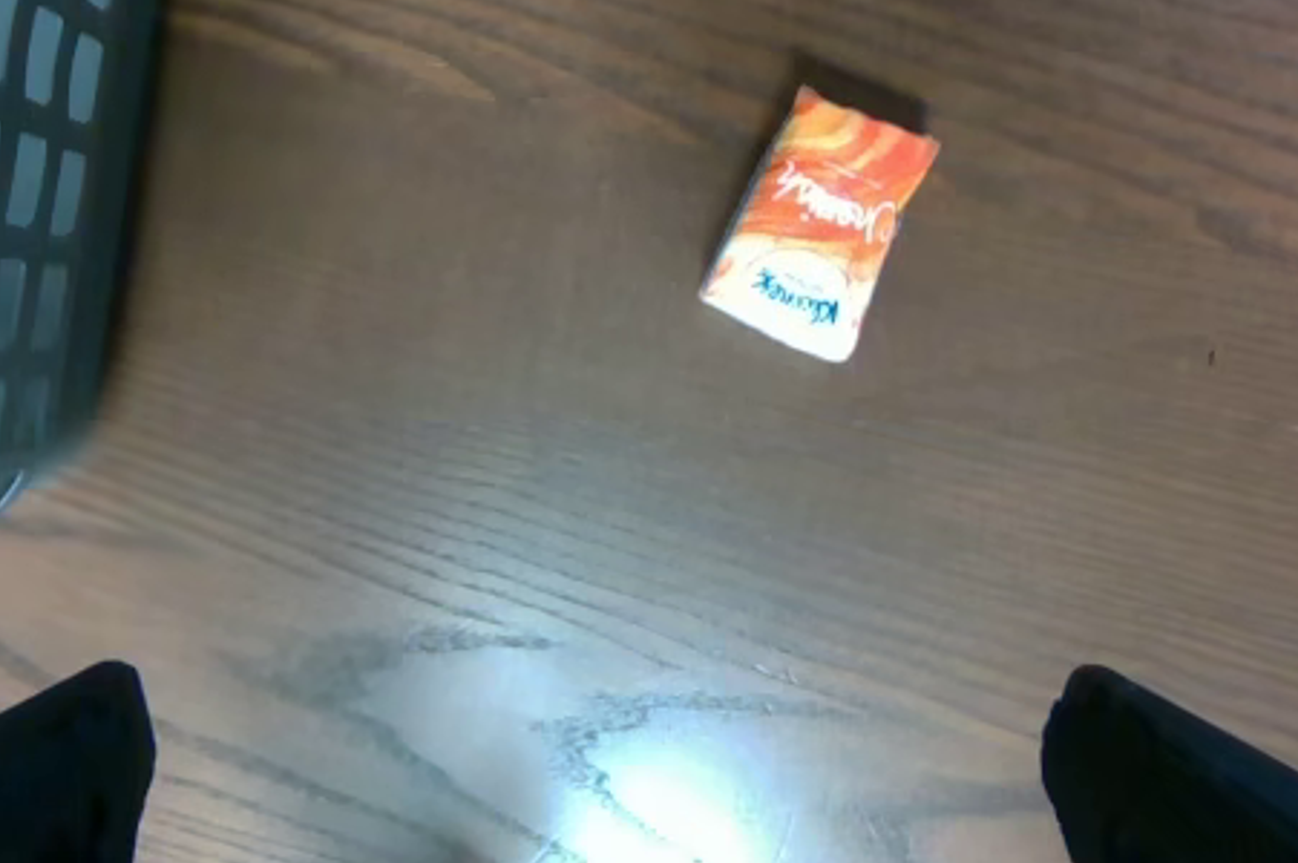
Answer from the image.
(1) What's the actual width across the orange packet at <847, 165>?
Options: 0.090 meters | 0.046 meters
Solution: 0.046 meters
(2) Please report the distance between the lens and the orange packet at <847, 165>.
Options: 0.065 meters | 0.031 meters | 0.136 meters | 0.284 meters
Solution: 0.284 meters
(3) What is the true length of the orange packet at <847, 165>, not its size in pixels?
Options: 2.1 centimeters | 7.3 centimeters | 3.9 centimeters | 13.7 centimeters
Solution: 7.3 centimeters
